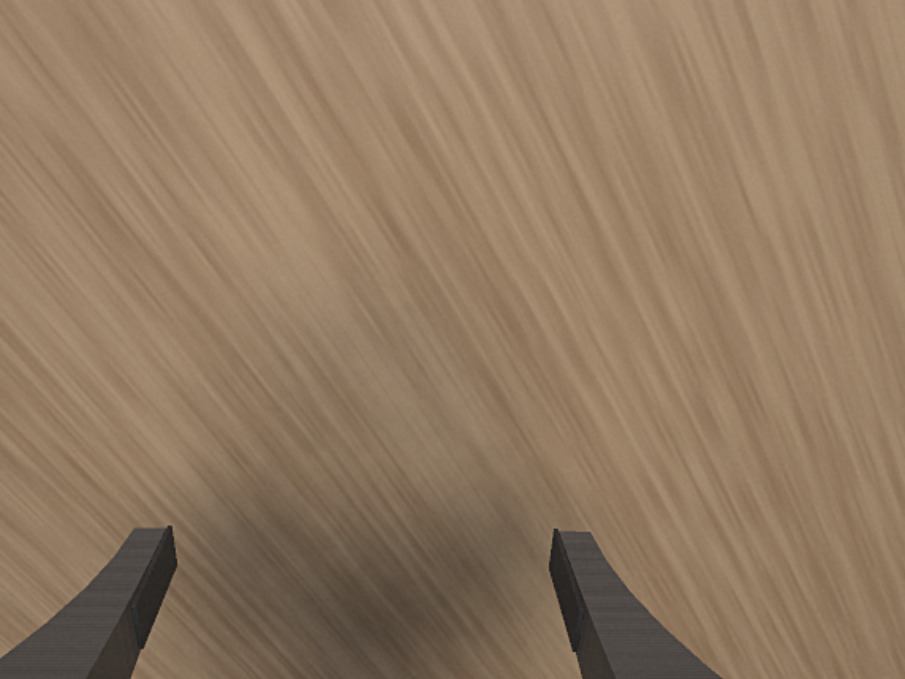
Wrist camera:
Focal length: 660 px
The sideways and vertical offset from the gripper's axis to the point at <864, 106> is 124 mm right and 72 mm up.
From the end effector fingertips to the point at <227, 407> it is 92 mm.
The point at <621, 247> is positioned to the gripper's right.
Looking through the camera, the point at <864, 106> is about 165 mm away.
